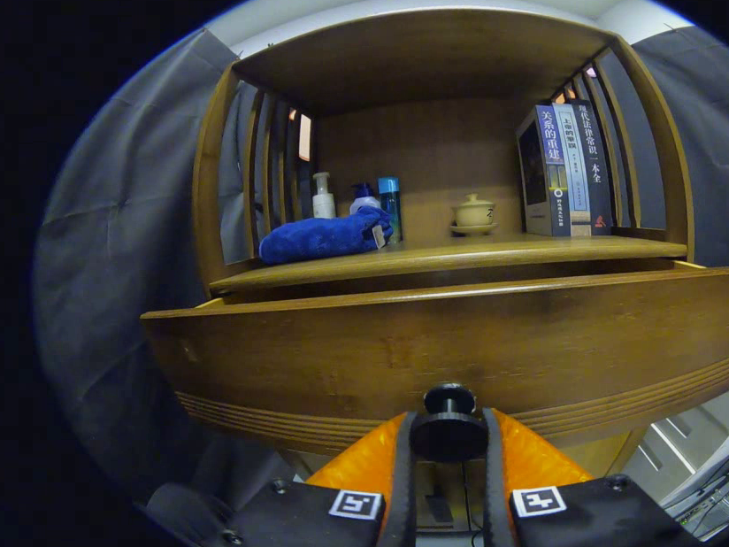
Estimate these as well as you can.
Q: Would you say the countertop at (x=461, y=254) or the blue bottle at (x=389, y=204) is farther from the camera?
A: blue bottle
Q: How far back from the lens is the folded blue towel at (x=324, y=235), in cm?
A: 40
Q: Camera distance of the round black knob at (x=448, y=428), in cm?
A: 10
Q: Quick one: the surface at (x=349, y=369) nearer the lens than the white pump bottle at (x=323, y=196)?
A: yes
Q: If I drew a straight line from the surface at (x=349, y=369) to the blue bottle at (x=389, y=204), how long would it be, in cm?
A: 47
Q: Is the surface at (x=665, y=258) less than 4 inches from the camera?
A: no
